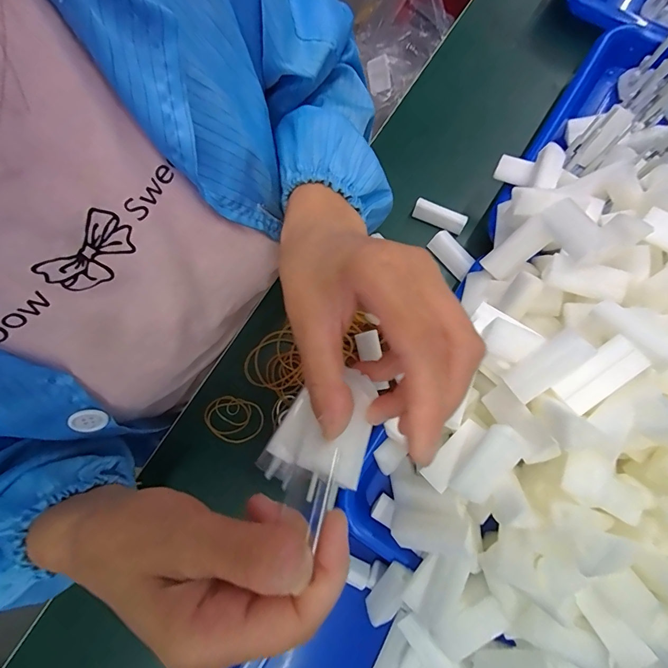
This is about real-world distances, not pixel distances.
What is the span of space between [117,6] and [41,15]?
0.086 ft

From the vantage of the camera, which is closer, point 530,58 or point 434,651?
point 434,651

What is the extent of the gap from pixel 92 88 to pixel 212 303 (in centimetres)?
12.1

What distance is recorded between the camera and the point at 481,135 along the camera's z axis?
0.407m

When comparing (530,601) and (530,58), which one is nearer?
(530,601)

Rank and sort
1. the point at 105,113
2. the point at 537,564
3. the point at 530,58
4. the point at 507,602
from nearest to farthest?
the point at 105,113 → the point at 537,564 → the point at 507,602 → the point at 530,58

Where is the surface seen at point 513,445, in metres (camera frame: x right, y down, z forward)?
(0.096, 0.060, 0.203)

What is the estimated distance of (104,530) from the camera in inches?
6.18

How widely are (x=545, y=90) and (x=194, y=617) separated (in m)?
0.488

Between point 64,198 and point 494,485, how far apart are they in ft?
0.825

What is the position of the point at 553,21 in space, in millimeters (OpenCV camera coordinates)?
(222, -315, 382)

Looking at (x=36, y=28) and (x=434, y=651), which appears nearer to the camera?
(x=36, y=28)

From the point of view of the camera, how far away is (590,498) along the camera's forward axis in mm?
186

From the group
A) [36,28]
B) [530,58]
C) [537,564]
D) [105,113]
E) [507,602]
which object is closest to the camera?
[36,28]

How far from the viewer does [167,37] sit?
0.503 feet

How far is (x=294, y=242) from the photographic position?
20.6cm

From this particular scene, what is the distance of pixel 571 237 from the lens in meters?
0.230

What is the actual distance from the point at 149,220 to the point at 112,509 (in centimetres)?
13.7

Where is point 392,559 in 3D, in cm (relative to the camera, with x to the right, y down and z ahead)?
(4.0, 15.4, 25.8)

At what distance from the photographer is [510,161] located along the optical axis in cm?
29.3

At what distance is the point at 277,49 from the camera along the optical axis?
0.741ft

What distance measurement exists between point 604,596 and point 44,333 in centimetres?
32.4

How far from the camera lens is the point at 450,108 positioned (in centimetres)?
41.6
